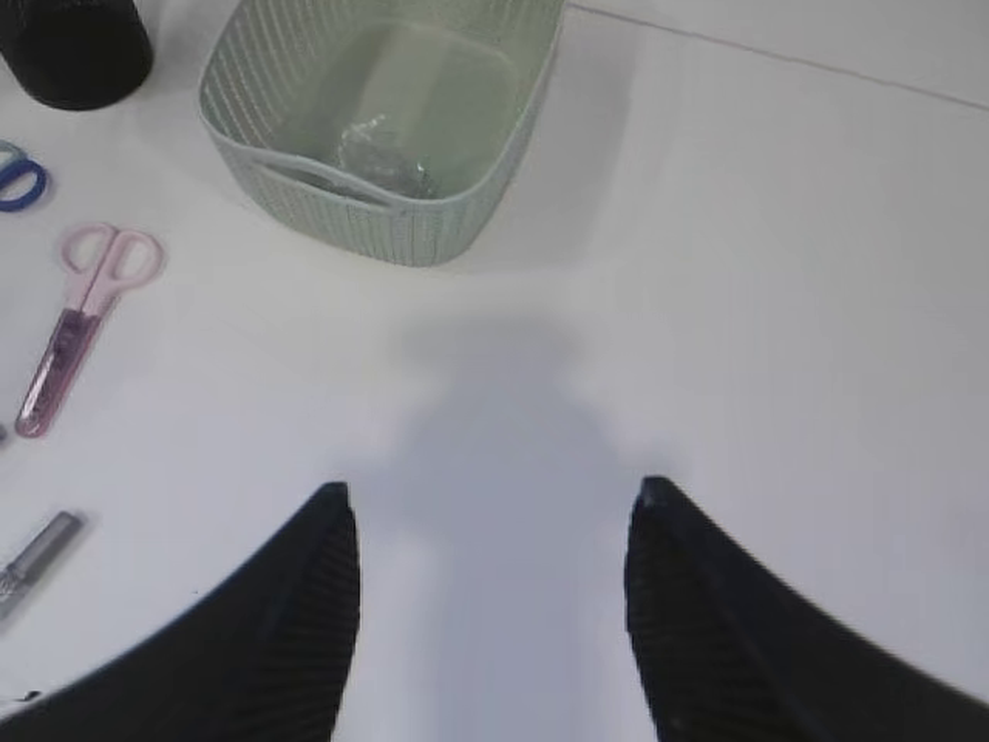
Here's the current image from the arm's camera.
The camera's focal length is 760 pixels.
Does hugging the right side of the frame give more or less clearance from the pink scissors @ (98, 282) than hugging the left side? More
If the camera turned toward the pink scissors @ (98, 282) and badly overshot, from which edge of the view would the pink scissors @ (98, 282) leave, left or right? Right
